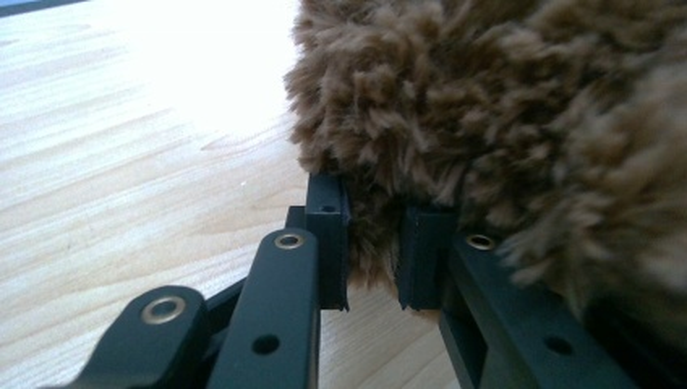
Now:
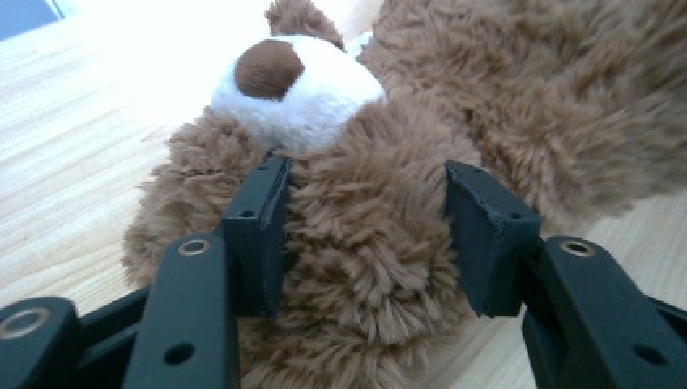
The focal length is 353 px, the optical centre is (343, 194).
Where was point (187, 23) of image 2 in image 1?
[254, 20]
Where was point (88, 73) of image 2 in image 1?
[145, 60]
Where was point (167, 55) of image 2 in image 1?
[233, 54]
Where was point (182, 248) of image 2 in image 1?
on the gripper
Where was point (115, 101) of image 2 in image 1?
[175, 97]
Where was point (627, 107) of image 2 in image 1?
out of view
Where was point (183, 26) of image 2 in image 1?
[250, 23]
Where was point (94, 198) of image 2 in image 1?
[148, 210]
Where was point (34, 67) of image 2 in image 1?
[87, 43]
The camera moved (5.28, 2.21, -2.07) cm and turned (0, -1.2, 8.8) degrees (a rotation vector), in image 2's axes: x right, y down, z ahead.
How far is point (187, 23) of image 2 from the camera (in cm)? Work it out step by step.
In image 1: (254, 20)
Lens distortion: small
Corrected for the turn = (254, 20) rotated by (0, 1.2, -8.8) degrees = (236, 36)
Parallax in x = 236 - 187 = 49 px
Pixels from centre = 236 - 343 = -107 px
Depth = (focal length · move right - pixels from centre · move ahead) / parallax = (353 · 5.28 - (-107) · (-2.07)) / 49 = (1863.84 - 221.49) / 49 = 1642.35 / 49 = 33.5 cm
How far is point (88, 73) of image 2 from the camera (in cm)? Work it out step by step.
In image 1: (145, 60)
Lens distortion: small
Corrected for the turn = (145, 60) rotated by (0, 1.2, -8.8) degrees = (137, 93)
Parallax in x = 137 - 88 = 49 px
Pixels from centre = 137 - 343 = -206 px
Depth = (focal length · move right - pixels from centre · move ahead) / parallax = (353 · 5.28 - (-206) · (-2.07)) / 49 = (1863.84 - 426.42) / 49 = 1437.42 / 49 = 29.3 cm
